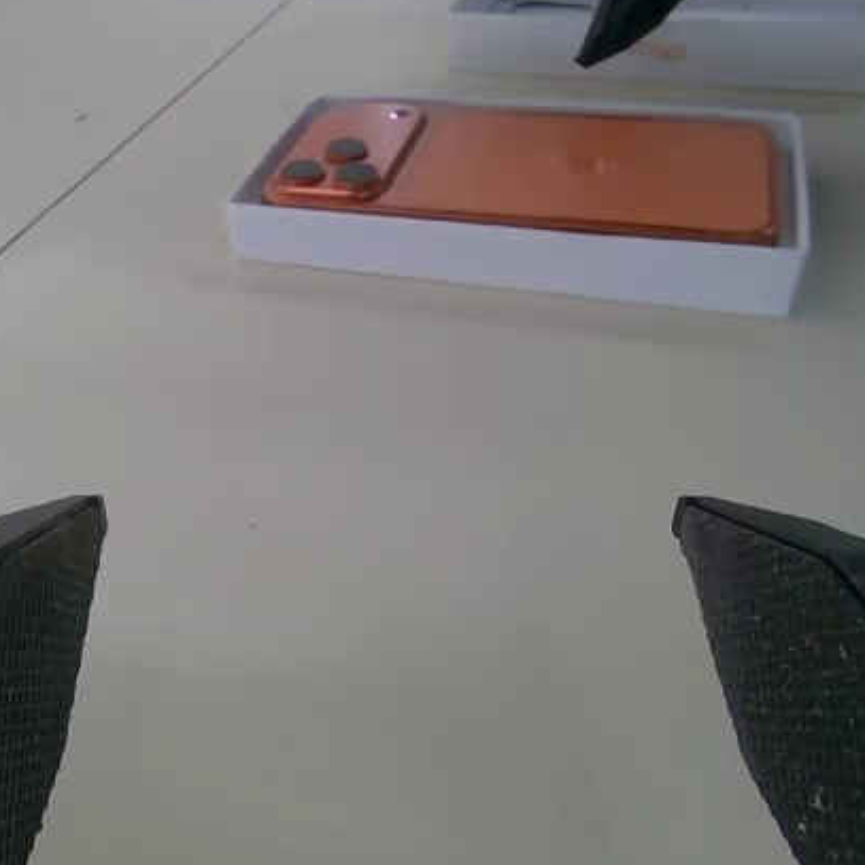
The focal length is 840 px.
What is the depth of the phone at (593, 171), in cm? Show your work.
Physical size ≈ 15.8 cm
Edges: (290, 152), (775, 184)
Apparent size = √((775 − 290)² + (184 − 152)²) = 486 px
Distance from the camera = focal length × physical size / apparent size = 840 × 15.8 / 486 = 27.3 cm
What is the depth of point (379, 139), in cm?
29.9
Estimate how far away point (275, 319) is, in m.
0.264
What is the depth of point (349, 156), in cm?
28.7
